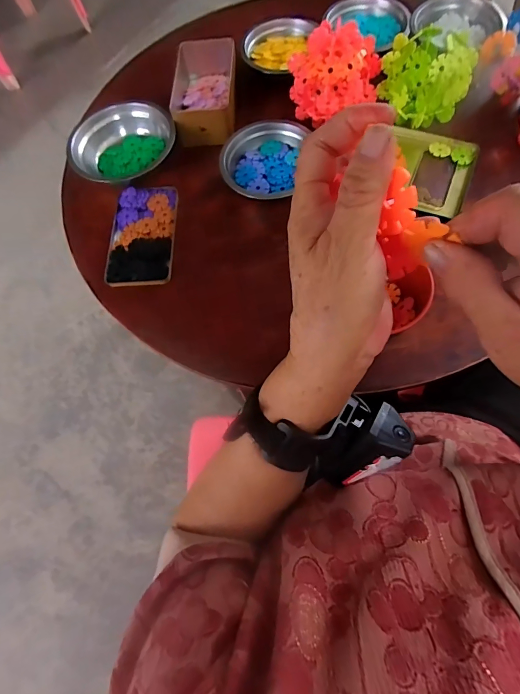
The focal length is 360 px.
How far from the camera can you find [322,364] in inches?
7.38

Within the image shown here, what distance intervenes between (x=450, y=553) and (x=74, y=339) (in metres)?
1.107

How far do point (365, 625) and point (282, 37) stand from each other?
79.3cm

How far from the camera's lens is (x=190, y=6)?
165.1 centimetres

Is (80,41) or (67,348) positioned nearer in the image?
(67,348)

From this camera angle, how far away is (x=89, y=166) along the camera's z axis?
562 millimetres

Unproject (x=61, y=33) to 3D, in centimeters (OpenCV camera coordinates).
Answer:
(-83.2, -130.9, 151.5)

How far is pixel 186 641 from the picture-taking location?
18.7 centimetres

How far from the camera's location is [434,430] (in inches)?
15.24

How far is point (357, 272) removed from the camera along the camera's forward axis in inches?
6.70

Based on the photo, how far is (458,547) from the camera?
0.696 feet

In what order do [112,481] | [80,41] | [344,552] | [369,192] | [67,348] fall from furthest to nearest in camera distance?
[80,41], [67,348], [112,481], [344,552], [369,192]

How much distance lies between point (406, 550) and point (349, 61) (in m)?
0.558

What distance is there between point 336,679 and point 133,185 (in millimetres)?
587

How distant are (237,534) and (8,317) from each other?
115.8cm

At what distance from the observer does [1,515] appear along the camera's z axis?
0.929 metres

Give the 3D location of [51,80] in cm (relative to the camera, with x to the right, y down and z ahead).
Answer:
(-91.9, -117.4, 160.0)

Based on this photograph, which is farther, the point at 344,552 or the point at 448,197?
the point at 448,197

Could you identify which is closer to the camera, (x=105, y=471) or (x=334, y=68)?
(x=334, y=68)

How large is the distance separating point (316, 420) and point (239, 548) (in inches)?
4.02

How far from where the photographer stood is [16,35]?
59.29 inches

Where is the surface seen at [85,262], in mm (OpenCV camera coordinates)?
(-248, -121, 516)

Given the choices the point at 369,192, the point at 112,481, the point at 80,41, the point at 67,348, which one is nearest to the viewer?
the point at 369,192
